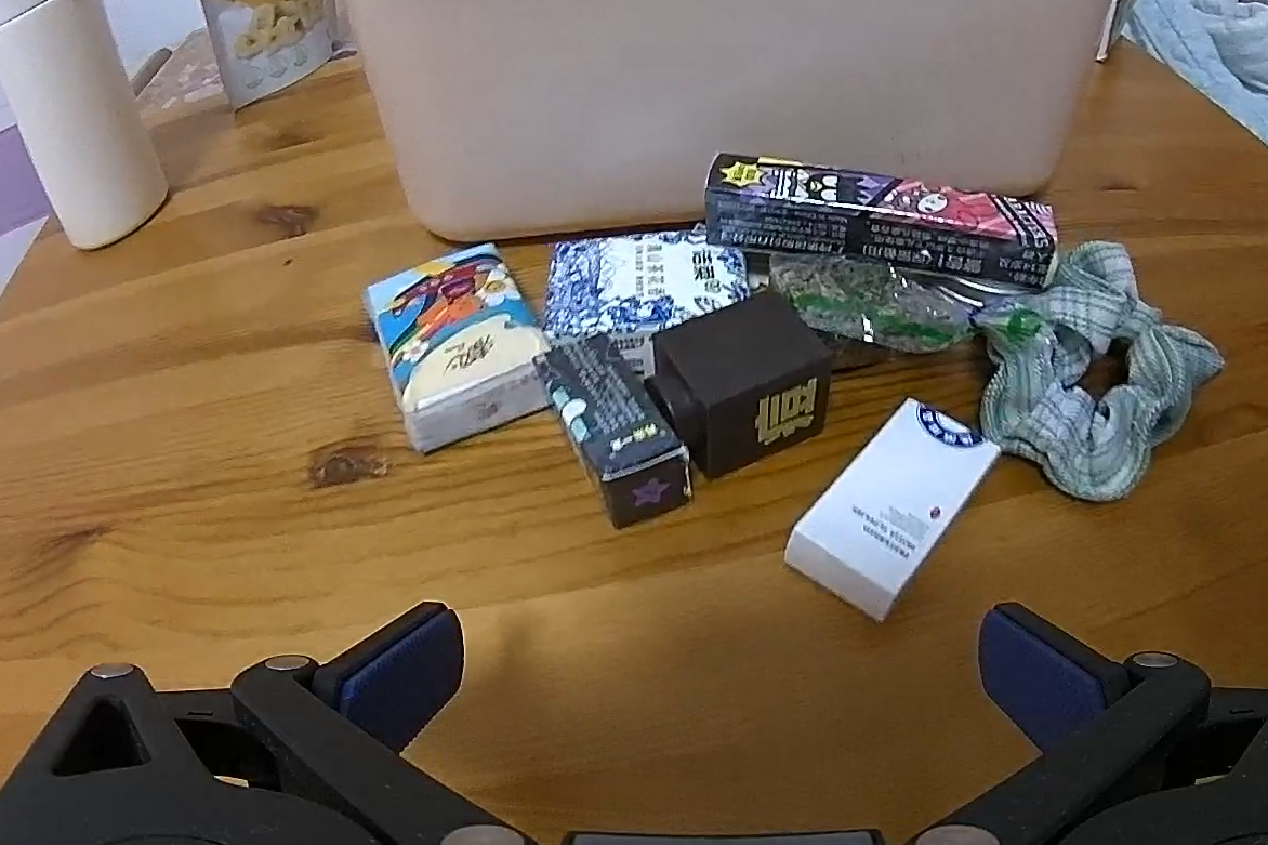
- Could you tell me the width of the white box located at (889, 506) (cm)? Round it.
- Around 3 cm across.
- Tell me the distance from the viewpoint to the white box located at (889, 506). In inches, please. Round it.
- I'd estimate 8 in.
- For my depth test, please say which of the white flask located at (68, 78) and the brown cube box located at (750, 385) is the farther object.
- My answer is the white flask.
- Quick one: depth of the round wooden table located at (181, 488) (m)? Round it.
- Close to 0.22 m.
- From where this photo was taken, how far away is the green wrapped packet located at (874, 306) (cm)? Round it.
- Approximately 23 cm.
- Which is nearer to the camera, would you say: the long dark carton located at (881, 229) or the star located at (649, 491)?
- The star is closest.
